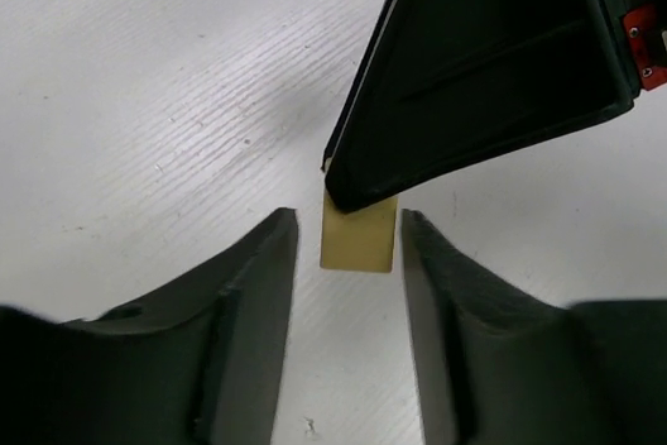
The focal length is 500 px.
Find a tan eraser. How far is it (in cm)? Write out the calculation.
Pixel: (356, 239)
Edge pixels: (322, 229), (393, 235)
Size in the image = √((393 - 322)² + (235 - 229)²) = 71 px
True size ≈ 2.1 cm
Depth = focal length · true size / size in the image = 500 · 2.1 / 71 = 14.8 cm
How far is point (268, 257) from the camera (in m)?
0.10
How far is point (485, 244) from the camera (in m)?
0.27
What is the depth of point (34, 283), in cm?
21.7
